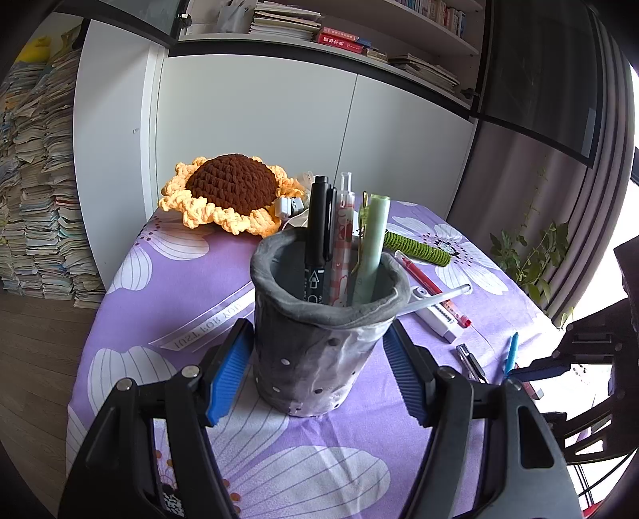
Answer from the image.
the surface at x=280, y=90 distance from lens: 19.8 inches
measured depth of the checked pen located at x=343, y=239: 4.8 inches
the checked pen located at x=343, y=239 / the pen cup located at x=323, y=331 distance: 2.1 inches
distance from the counter located at x=167, y=288 to the pale green pen located at x=373, y=236: 7.6 inches
d(the surface at x=280, y=90, the black marker located at x=317, y=236): 22.6 inches
the counter located at x=167, y=288 depth estimate: 7.8 inches
camera-to-surface at x=209, y=334 distance: 6.7 inches
range the surface at x=325, y=406 to the surface at x=198, y=117: 25.4 inches
